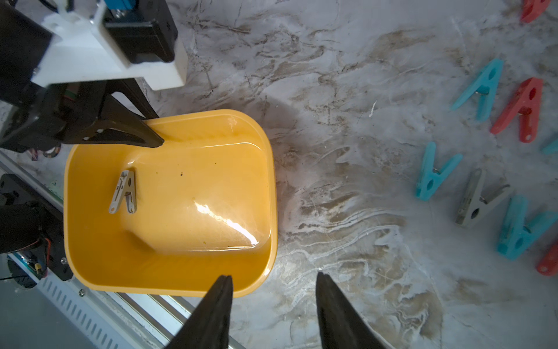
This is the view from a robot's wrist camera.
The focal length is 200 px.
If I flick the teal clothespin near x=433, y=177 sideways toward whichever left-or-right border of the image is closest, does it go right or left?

right

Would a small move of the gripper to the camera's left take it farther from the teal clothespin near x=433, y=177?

yes

